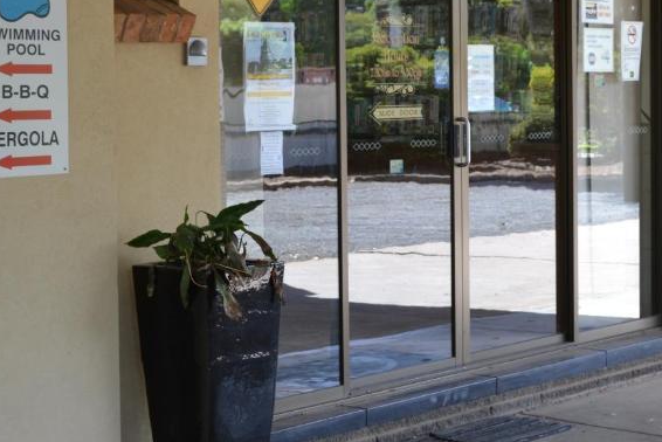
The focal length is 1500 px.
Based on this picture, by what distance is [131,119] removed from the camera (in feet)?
19.4

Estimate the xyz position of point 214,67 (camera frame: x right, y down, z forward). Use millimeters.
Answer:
(-483, -638, 6223)

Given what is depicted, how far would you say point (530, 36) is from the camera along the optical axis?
320 inches

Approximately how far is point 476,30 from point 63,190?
3034 mm

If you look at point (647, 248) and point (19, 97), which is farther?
point (647, 248)

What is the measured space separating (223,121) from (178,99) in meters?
0.47

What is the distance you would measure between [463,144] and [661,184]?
188cm

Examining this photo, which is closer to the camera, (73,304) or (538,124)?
(73,304)

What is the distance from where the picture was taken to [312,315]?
6977 mm

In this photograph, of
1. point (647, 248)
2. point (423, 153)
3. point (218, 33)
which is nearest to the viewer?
point (218, 33)

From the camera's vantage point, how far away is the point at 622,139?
28.9 ft

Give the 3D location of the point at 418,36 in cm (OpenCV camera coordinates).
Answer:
(43, -91, 741)

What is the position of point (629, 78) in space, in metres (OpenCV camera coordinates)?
(1.76, -0.84, 8.79)

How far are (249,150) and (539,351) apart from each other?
2396 millimetres

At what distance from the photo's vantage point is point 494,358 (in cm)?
796

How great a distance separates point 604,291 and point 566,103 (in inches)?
45.9

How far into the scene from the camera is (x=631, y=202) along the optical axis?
8890mm

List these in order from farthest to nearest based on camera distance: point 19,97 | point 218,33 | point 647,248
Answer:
point 647,248 > point 218,33 > point 19,97

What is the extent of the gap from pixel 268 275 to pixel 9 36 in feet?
4.19

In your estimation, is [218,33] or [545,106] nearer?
[218,33]

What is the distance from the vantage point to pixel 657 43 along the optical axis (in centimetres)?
893

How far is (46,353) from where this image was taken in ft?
17.6

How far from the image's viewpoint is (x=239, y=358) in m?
5.57
